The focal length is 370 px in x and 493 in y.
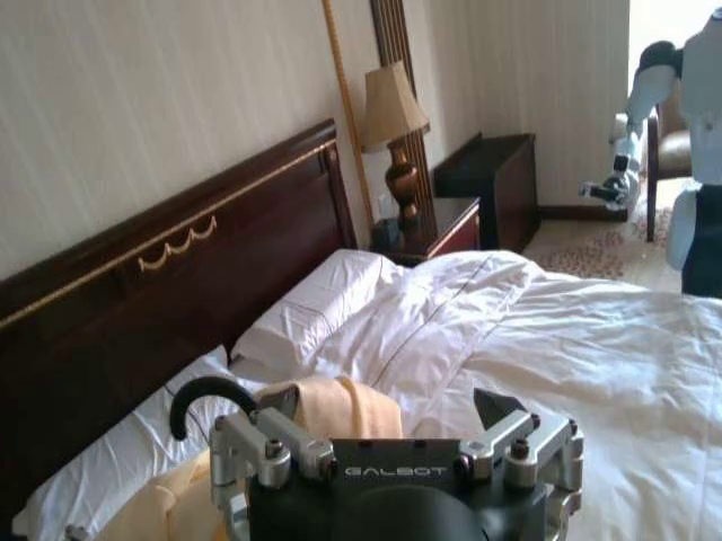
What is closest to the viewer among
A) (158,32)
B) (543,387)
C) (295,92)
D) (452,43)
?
(543,387)

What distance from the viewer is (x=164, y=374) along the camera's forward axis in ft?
4.999

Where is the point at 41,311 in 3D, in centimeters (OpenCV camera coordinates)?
(-110.9, 8.8, 122.7)

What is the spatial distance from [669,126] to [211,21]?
10.115ft

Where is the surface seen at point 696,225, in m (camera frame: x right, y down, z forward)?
(1.154, -0.135, 1.284)

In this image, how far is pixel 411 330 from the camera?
52.59 inches

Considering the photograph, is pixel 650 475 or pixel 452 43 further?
pixel 452 43

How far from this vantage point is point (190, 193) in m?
1.562

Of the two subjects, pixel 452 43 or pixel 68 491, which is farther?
pixel 452 43

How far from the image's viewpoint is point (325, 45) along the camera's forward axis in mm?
2069

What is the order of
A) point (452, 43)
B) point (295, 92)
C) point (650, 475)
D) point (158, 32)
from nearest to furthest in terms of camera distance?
point (650, 475), point (158, 32), point (295, 92), point (452, 43)

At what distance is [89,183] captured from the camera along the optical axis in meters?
1.335

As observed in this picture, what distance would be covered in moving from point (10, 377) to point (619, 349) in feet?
6.345

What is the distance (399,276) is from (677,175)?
84.27 inches

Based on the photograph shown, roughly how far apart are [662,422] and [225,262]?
63.81 inches

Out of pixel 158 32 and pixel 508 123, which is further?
pixel 508 123

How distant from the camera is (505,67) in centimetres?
306.1

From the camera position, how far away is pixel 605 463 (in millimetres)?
845

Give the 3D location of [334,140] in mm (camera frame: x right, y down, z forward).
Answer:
(-188, -587, 2095)

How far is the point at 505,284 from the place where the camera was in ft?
4.794

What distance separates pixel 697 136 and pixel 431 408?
1.108 metres

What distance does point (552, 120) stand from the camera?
2.973 metres

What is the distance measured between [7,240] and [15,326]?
0.700ft
